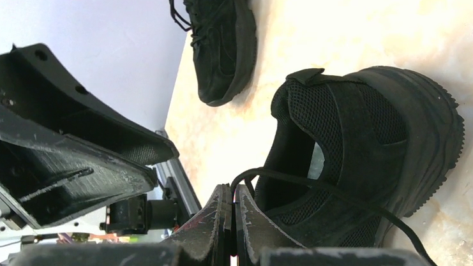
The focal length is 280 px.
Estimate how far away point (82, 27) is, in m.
0.618
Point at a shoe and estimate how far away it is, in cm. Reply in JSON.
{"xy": [221, 24], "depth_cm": 37.7}
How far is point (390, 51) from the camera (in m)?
0.226
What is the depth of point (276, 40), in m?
0.360
